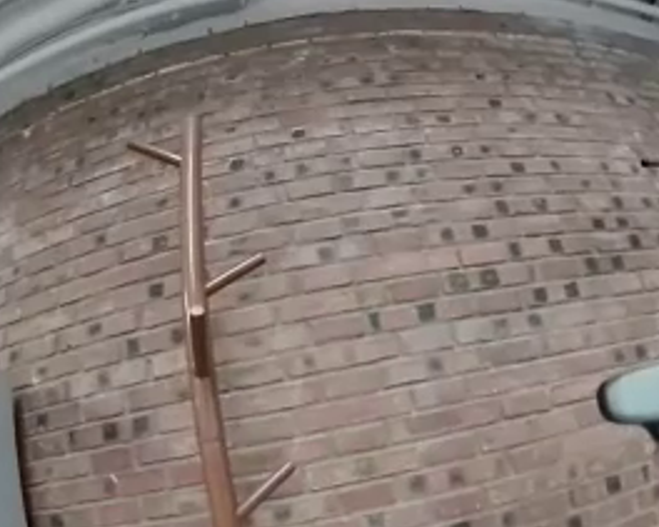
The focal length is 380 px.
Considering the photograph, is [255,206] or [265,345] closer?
[265,345]

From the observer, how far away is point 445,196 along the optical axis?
0.923 metres

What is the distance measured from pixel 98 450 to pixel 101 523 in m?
0.161

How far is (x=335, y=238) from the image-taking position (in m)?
0.886

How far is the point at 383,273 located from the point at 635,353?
0.648 meters

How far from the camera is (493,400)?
27.32 inches

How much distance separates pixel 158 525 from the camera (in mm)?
641

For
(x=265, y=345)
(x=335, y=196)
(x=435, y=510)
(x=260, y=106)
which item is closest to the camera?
(x=435, y=510)

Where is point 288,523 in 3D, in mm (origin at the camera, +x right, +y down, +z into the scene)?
(-100, 497, 623)

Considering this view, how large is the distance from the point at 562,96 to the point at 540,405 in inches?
39.44

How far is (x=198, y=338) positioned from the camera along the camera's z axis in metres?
0.402

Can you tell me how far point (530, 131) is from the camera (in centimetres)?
102.2

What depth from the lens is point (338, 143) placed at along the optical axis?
101.4 cm

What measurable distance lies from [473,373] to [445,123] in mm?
691

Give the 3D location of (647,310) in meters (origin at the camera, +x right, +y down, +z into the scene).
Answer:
(0.801, 0.067, 0.758)

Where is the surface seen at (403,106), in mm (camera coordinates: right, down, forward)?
(192, -447, 1069)

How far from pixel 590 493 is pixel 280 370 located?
0.737 metres

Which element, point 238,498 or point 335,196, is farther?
point 335,196

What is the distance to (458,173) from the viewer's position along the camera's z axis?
3.127 ft

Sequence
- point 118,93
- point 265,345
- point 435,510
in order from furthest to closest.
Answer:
point 118,93, point 265,345, point 435,510

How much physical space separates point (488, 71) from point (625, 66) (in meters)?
0.646

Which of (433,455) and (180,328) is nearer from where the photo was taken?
(433,455)

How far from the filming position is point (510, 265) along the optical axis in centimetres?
82.9
